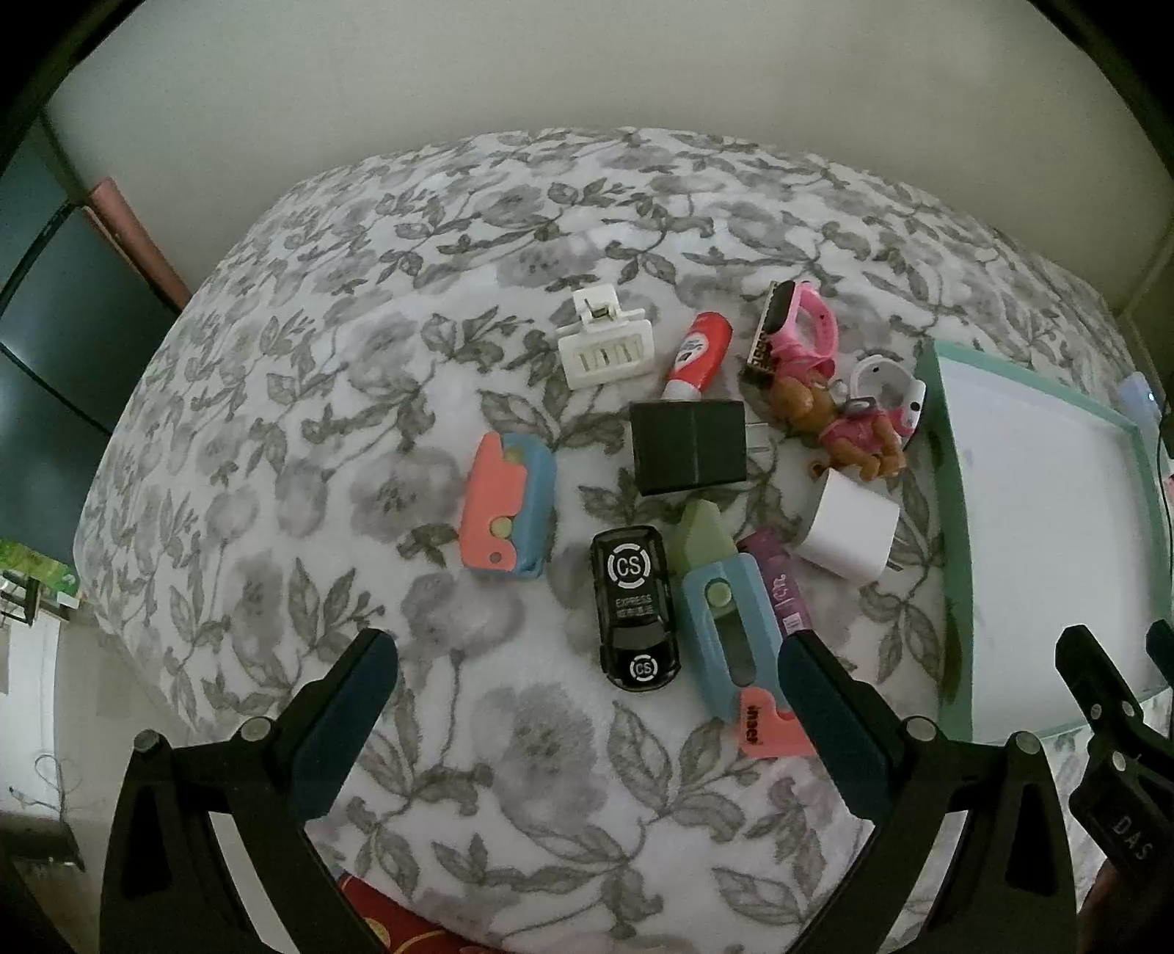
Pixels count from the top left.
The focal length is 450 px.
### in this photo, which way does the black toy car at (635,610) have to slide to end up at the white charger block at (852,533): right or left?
right

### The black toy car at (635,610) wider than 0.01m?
yep

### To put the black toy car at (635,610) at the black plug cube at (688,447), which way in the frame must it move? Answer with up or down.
up

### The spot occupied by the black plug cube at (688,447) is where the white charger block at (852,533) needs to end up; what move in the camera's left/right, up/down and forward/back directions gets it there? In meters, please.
left by 0.074; up by 0.038; forward by 0.020

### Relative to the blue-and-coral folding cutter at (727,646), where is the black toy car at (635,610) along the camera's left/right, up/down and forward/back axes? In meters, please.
left by 0.040; up by 0.018; forward by 0.000

